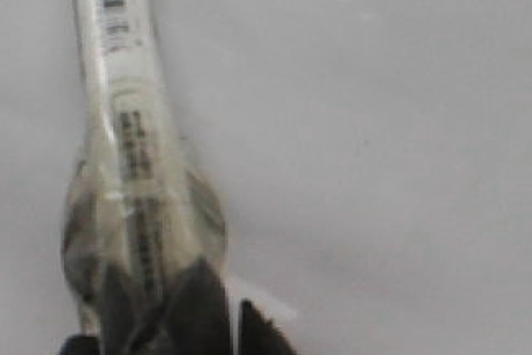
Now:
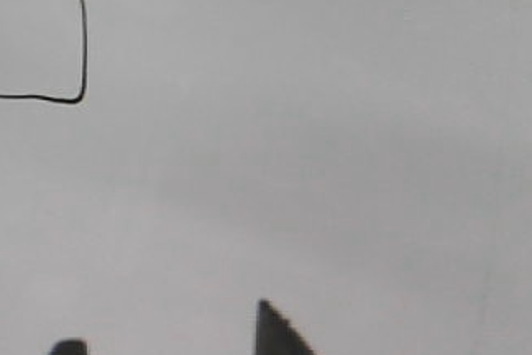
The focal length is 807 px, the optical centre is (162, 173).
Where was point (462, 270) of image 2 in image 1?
out of view
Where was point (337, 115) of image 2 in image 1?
out of view
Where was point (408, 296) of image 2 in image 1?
out of view
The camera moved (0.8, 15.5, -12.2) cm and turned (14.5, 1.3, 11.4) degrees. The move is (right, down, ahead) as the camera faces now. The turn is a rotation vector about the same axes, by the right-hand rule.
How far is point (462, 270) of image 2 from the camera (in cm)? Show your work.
Same point in image 1: out of view, so can't triangulate
Depth ≈ 31.9 cm
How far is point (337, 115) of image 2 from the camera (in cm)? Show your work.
Same point in image 1: out of view, so can't triangulate
Depth ≈ 32.0 cm
